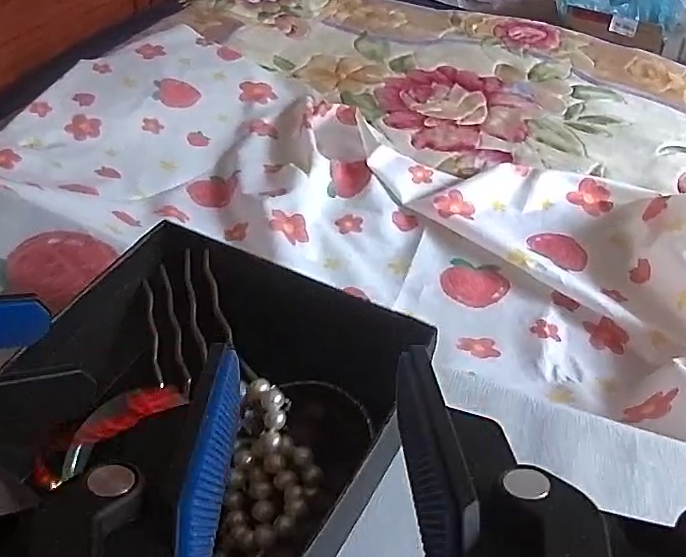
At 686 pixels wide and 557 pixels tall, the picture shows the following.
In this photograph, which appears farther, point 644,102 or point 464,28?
point 464,28

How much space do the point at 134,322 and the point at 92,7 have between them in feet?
3.56

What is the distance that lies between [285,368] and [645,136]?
2.978ft

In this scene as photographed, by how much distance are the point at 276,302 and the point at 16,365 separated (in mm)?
104

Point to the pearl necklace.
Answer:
(256, 469)

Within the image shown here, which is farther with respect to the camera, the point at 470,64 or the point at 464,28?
the point at 464,28

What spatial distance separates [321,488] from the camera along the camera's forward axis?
20.5 cm

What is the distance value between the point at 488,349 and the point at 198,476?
0.56 meters

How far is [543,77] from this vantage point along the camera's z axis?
1.06 metres

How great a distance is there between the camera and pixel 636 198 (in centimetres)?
79.0

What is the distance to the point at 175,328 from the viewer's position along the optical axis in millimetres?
247

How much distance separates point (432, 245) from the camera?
2.418 ft

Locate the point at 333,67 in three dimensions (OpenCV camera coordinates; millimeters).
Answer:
(-16, -386, 1086)

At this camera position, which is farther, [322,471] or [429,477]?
[322,471]

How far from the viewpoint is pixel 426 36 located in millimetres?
1173

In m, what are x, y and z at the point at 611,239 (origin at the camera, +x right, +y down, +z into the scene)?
(0.347, -0.044, 0.744)

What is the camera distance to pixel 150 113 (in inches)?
34.63

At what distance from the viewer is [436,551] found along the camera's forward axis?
83 mm
